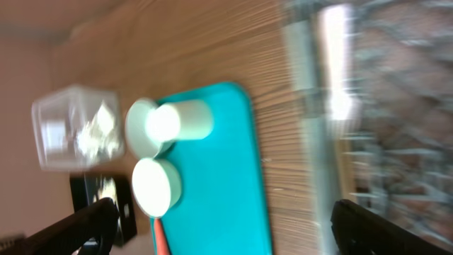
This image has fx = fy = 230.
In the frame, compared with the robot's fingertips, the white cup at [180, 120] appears higher.
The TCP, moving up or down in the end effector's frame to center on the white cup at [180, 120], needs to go 6.9 cm down.
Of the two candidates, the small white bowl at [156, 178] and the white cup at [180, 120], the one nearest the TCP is the white cup.
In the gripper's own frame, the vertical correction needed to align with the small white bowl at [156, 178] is 23.4 cm down.
